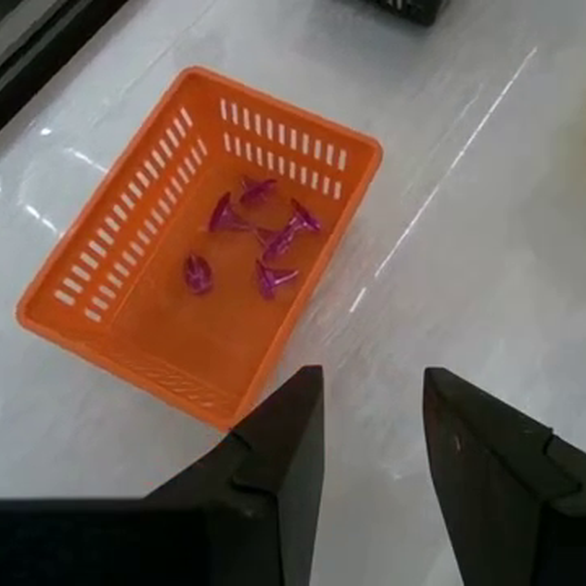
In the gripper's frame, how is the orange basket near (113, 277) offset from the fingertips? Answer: 5 inches left, 1 inch down and 6 inches forward
